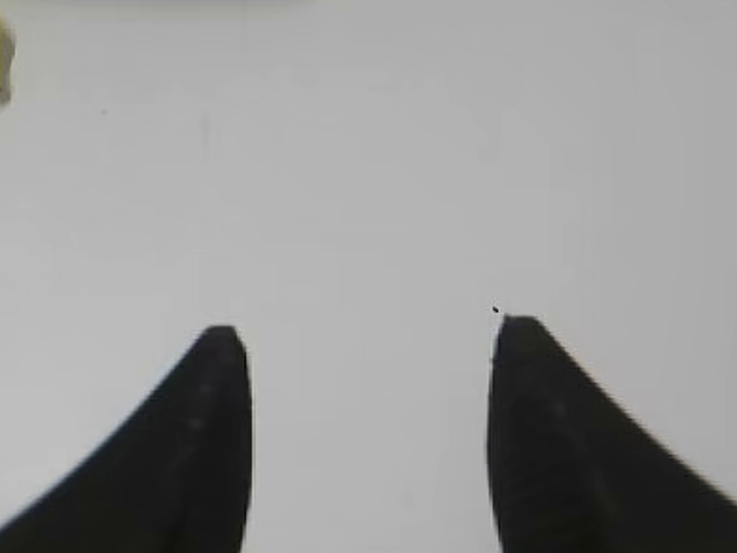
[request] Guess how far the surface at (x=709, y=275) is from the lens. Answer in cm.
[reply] 41.4
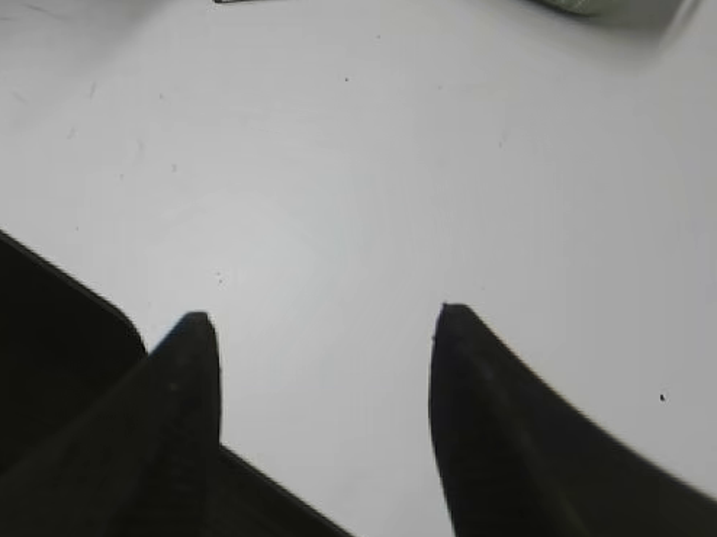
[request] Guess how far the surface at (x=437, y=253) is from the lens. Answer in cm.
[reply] 37.2
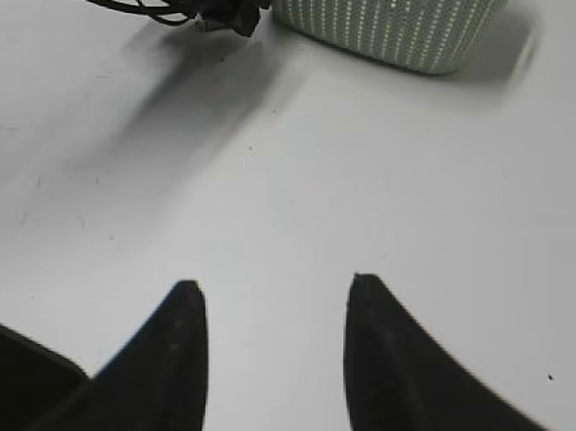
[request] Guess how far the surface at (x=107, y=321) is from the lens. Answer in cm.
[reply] 36.8
